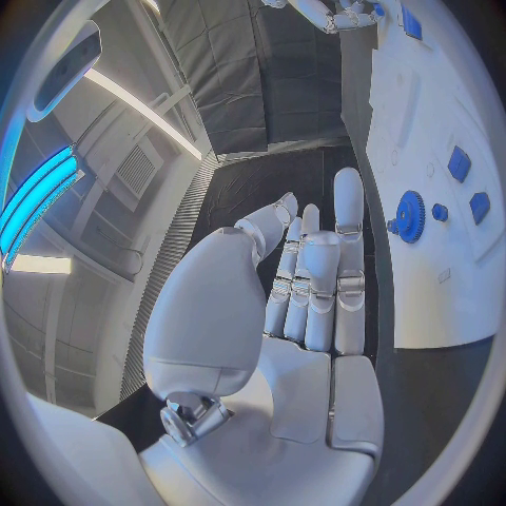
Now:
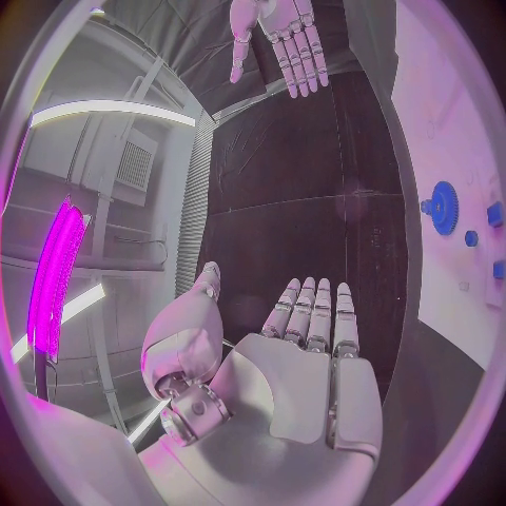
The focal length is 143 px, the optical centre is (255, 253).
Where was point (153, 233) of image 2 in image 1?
[134, 242]
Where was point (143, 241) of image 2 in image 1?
[122, 247]
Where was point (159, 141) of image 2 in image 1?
[165, 161]
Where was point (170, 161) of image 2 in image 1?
[169, 183]
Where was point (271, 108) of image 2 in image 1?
[269, 164]
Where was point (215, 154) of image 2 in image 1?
[211, 190]
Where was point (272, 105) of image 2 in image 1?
[270, 162]
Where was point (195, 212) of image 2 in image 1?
[179, 236]
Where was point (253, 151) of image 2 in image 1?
[245, 196]
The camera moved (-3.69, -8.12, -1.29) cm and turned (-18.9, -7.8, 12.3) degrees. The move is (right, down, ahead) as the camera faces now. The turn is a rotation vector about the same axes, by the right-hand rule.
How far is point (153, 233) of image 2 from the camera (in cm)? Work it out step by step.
Match in image 1: (134, 242)
Lens distortion: too large to triangulate
Estimated depth ≈ 144.8 cm
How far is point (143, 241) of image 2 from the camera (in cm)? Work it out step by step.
Match in image 1: (122, 247)
Lens distortion: too large to triangulate
Estimated depth ≈ 144.7 cm
